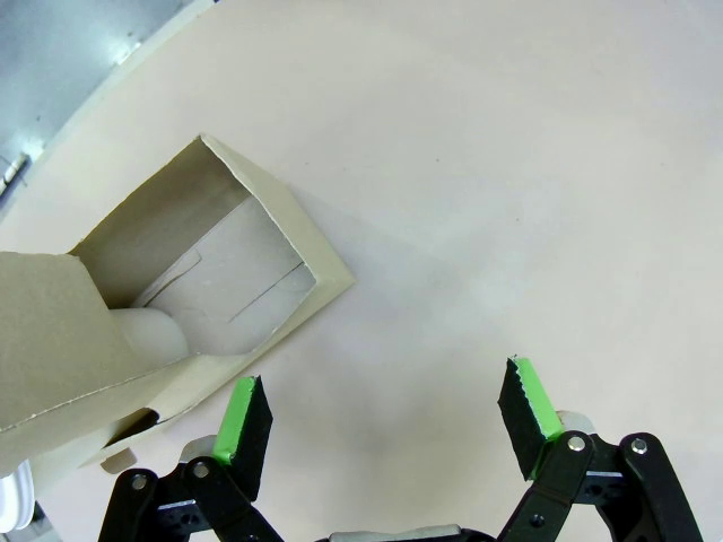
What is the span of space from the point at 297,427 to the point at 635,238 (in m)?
0.245

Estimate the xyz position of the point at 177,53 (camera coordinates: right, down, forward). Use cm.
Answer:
(-14.7, -17.9, 27.2)

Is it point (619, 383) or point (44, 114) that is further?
point (44, 114)

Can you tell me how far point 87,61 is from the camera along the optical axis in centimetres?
135.2

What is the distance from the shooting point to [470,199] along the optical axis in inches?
9.27

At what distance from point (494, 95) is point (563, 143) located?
5.4cm

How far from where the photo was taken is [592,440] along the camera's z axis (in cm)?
8.6

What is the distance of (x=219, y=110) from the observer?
26.3cm

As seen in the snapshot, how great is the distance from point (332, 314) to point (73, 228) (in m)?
0.230

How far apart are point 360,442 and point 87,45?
2.047 m

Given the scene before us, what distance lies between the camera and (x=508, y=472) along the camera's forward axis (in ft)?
0.732

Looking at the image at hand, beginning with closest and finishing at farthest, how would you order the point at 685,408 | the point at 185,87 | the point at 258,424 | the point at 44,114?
the point at 258,424
the point at 685,408
the point at 185,87
the point at 44,114

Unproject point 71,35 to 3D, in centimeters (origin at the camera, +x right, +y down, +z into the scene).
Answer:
(-142.1, -118.6, 138.8)

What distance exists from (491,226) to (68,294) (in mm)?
225

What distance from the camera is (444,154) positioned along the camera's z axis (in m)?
0.239

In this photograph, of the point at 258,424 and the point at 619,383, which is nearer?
the point at 258,424

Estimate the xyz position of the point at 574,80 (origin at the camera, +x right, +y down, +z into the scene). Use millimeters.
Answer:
(144, -133, 229)

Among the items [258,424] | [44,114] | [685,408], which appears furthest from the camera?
[44,114]

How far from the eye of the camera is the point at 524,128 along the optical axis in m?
0.233

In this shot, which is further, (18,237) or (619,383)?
(18,237)

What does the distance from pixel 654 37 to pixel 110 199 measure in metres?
0.445

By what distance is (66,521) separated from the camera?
0.269m

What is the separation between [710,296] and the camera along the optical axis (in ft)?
0.682
